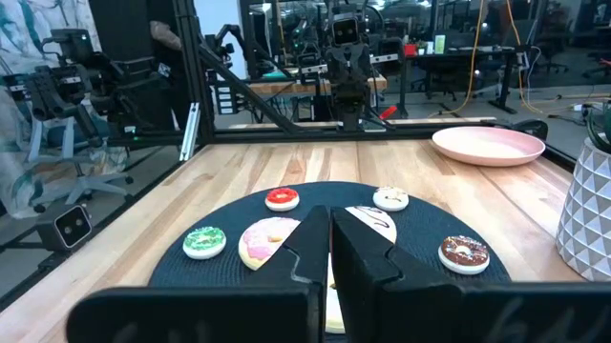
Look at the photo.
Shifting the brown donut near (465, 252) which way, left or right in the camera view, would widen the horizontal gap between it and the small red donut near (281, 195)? right
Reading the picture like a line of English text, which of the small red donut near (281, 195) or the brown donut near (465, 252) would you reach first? the small red donut
